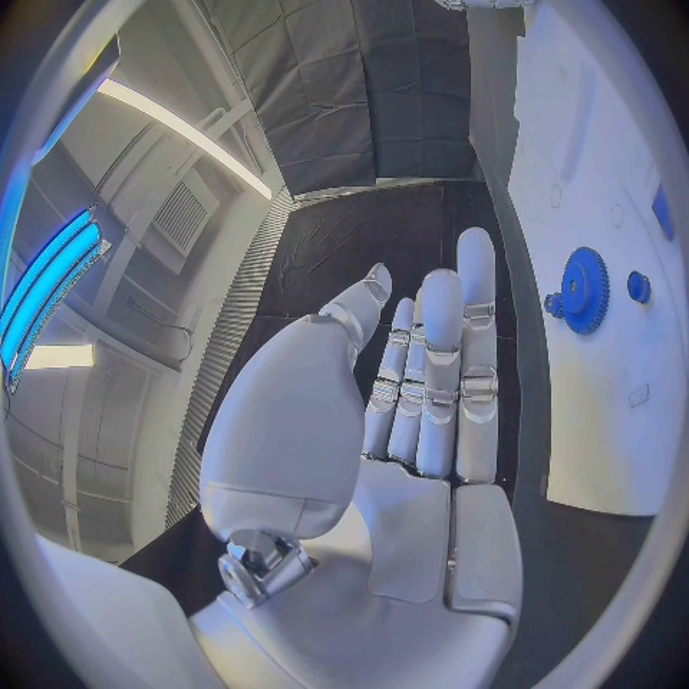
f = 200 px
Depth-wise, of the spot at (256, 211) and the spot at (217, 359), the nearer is the spot at (217, 359).
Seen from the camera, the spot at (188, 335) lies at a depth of one hundred twenty-nine centimetres.
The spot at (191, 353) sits one hundred twenty-one centimetres from the camera.
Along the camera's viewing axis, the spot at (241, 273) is one hundred thirty-four centimetres out.
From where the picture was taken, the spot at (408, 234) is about eighty-eight centimetres away.
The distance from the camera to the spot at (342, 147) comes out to ninety-five centimetres.
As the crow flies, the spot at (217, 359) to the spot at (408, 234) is one hundred twenty-eight centimetres.
